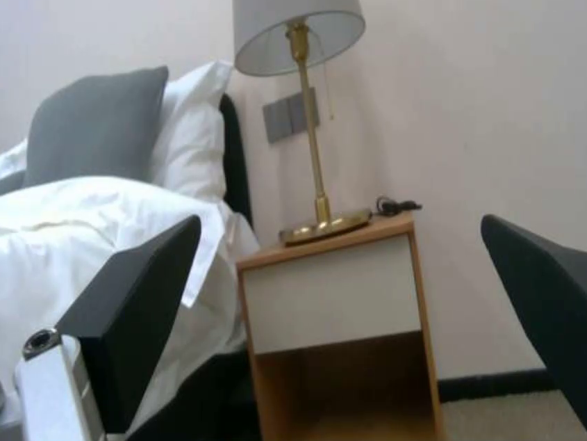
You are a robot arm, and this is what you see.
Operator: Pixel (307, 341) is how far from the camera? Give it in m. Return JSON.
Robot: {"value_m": 0.731}
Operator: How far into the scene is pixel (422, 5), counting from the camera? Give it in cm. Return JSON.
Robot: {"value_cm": 92.4}
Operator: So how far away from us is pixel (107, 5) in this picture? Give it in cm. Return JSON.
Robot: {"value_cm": 128.1}
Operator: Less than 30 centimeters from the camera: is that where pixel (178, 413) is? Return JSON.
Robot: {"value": false}
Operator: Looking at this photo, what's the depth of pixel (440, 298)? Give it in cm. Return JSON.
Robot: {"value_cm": 94.9}
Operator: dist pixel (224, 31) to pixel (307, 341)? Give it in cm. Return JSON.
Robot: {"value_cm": 82.1}
